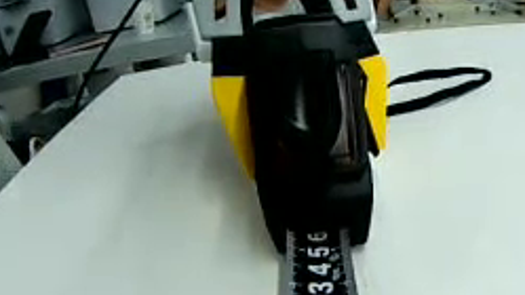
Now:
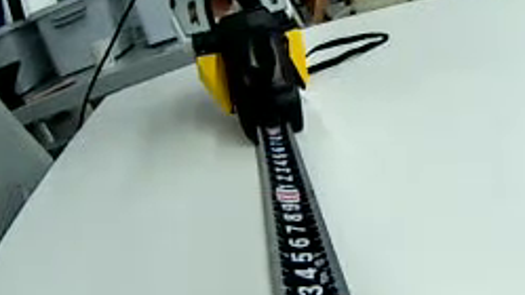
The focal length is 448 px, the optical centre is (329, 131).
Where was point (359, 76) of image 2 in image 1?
[457, 141]
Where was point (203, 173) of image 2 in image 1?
out of view
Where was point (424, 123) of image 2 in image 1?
out of view
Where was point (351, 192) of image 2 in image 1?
out of view
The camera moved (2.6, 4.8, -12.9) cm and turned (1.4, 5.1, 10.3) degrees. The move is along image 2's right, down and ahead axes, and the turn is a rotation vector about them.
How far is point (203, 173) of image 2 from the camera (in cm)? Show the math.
In image 1: out of view, so can't triangulate
Depth ≈ 27.7 cm
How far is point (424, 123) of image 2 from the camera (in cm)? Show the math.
In image 1: out of view, so can't triangulate
Depth ≈ 27.0 cm
